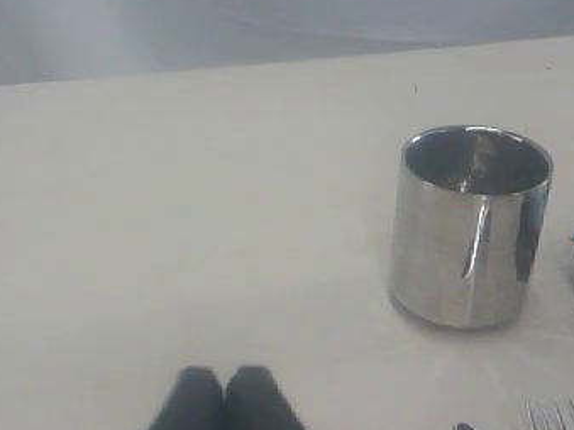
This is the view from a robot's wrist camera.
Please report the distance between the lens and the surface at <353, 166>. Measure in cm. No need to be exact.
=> 55 cm.
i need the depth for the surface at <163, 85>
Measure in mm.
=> Roughly 673 mm from the viewpoint.
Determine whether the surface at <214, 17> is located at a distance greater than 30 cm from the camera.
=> yes
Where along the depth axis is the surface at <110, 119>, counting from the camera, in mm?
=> Looks like 622 mm.
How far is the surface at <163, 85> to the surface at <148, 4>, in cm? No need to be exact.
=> About 13 cm, straight-line.
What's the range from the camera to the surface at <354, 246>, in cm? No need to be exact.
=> It's 47 cm away.
